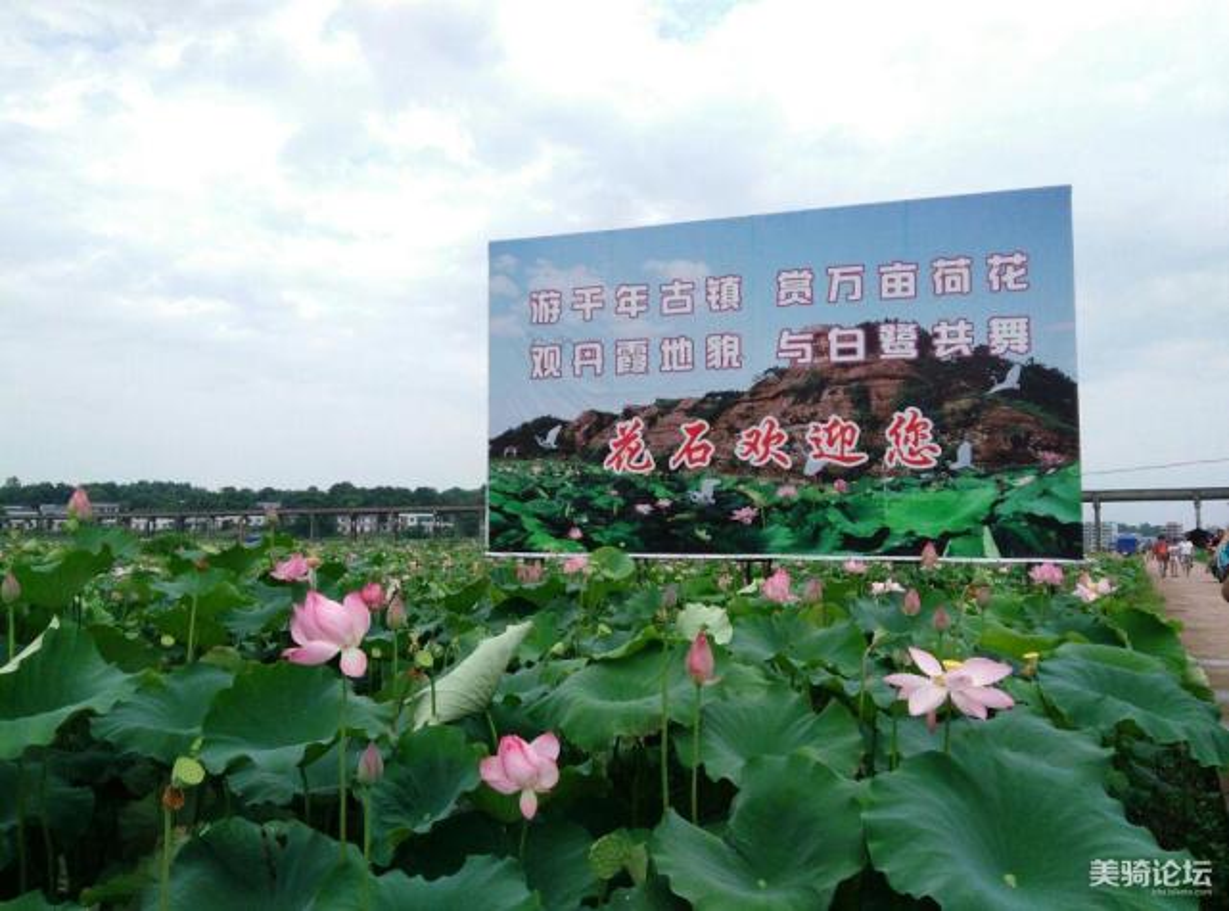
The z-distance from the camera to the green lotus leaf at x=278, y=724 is 302 cm.
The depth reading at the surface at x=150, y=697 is 314 cm.
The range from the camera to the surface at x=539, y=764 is 258 cm.
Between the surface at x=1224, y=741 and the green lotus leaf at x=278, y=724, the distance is 252 cm.
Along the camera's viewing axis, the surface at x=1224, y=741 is 368 cm out.
